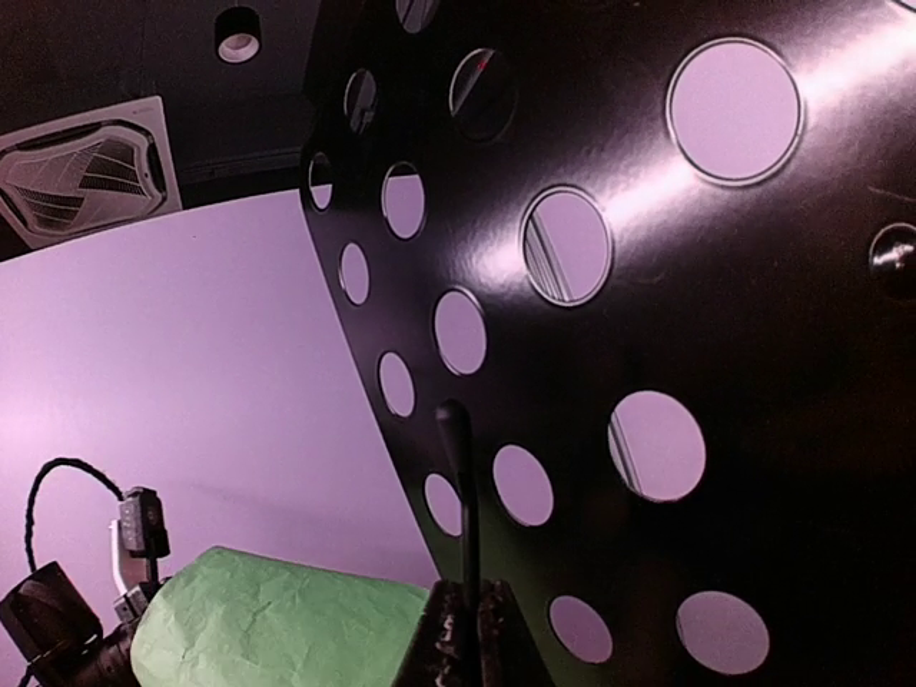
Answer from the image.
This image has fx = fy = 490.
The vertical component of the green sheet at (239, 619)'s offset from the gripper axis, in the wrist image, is 15.2 cm down.
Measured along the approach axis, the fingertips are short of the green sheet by 8.4 cm.
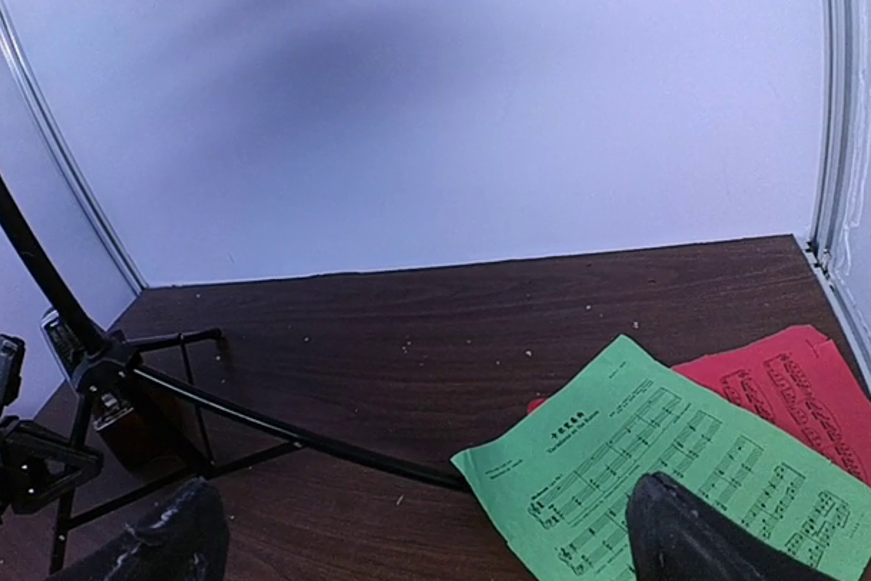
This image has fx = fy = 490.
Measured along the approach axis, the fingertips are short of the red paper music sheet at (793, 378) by 19.4 cm.
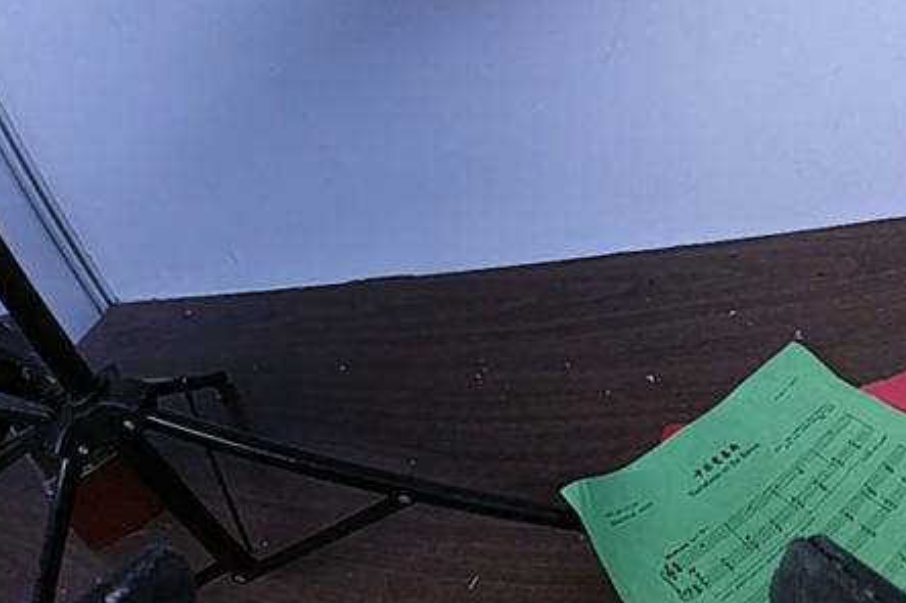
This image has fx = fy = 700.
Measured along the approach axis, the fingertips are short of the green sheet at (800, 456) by 21.6 cm.
